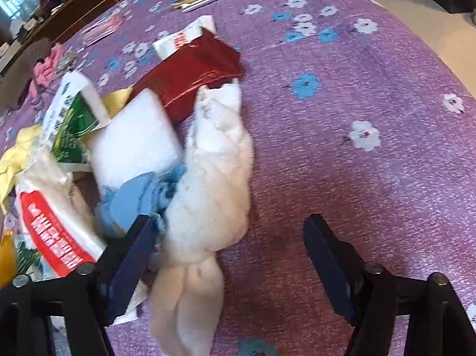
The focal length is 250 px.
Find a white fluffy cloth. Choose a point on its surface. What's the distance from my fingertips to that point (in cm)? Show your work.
Where the fingertips would meet: at (231, 221), depth ≈ 12.9 cm
White fluffy cloth: at (213, 182), depth ≈ 12.5 cm
Forward = object depth - fingertip depth = 12.5 - 12.9 = -0.4 cm
Right of the fingertips ≈ -0.9 cm
Down from the fingertips ≈ -2.1 cm
Distance = sqrt(forward^2 + right^2 + down^2) = sqrt((-0.4)^2 + (-0.9)^2 + (-2.1)^2) = 2.3 cm
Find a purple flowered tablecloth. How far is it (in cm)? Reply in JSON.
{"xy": [388, 101], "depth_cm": 14.5}
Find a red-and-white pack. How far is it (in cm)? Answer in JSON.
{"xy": [56, 223], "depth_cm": 12.1}
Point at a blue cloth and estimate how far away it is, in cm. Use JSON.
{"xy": [140, 195], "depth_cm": 13.6}
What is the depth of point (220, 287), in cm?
12.2
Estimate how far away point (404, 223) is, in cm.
10.6
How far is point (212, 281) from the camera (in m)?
0.12
